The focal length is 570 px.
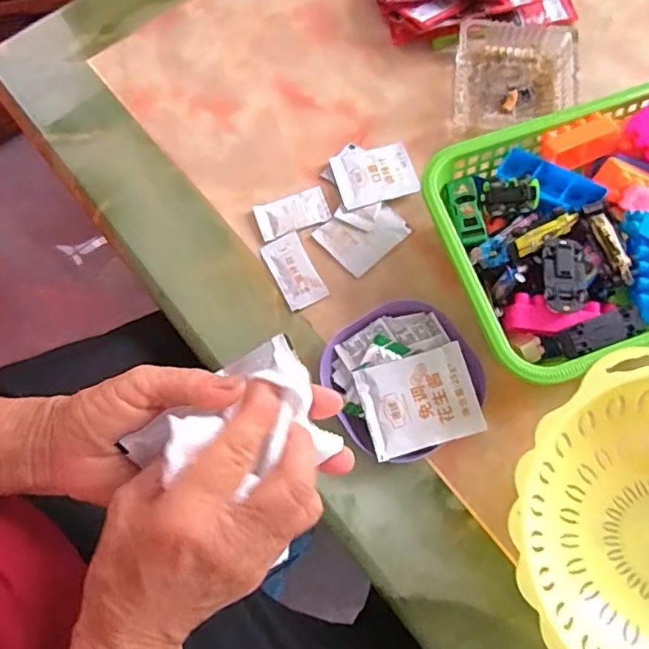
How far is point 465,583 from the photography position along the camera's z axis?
1.524ft

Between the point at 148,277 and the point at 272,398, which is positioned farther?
the point at 148,277

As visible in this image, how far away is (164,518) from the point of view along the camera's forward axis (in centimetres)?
24.7

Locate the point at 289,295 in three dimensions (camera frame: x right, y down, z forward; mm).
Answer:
(-34, -27, 545)

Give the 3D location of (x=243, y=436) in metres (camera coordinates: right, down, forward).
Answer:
(-0.038, 0.053, 0.266)

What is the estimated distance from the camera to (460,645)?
454 millimetres

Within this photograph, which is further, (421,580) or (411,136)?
(411,136)

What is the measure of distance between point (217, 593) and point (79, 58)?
0.615 m

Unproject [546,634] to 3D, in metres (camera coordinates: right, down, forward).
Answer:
(0.148, 0.206, 0.379)

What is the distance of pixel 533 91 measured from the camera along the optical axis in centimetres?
59.9

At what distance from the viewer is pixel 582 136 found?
49.9cm

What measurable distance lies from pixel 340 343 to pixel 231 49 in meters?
0.367

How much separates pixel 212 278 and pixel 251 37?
29.1 centimetres

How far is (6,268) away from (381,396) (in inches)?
39.56

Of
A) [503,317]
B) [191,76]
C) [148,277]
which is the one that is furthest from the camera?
[191,76]

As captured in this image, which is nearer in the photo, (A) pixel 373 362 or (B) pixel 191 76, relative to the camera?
(A) pixel 373 362

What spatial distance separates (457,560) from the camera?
18.52 inches

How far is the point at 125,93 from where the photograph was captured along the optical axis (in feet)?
2.045

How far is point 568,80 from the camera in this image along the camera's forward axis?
1.928ft

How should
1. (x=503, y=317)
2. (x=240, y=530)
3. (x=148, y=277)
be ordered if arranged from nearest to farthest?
(x=240, y=530), (x=503, y=317), (x=148, y=277)

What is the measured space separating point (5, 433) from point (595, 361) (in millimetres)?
401

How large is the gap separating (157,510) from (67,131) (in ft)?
1.615

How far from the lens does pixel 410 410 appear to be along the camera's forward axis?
0.481 metres
